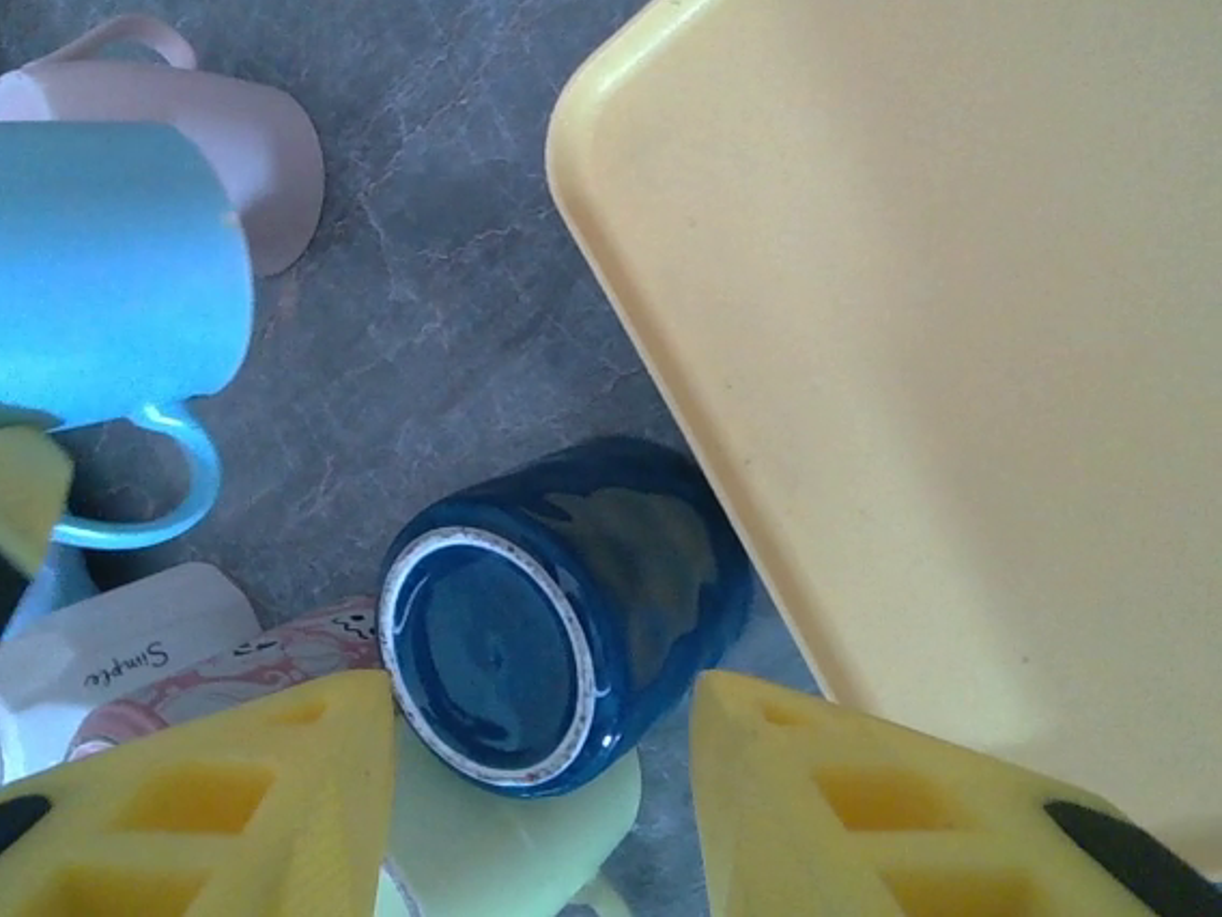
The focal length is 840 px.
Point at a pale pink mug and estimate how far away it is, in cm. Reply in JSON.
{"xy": [248, 130], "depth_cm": 31.9}
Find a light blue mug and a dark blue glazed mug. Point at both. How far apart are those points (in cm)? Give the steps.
Light blue mug: at (48, 276), depth ≈ 19.3 cm
Dark blue glazed mug: at (560, 599), depth ≈ 20.3 cm
Gap across the image ≈ 14.1 cm
Depth gap = 20.3 - 19.3 = 1.0 cm
Distance = √(gap across the image² + depth gap²) = √(14.1² + 1.0²) = 14.1 cm
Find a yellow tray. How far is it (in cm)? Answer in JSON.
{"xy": [889, 175], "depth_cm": 23.0}
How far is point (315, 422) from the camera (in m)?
0.366
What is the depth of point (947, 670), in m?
0.235
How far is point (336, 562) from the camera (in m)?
0.369
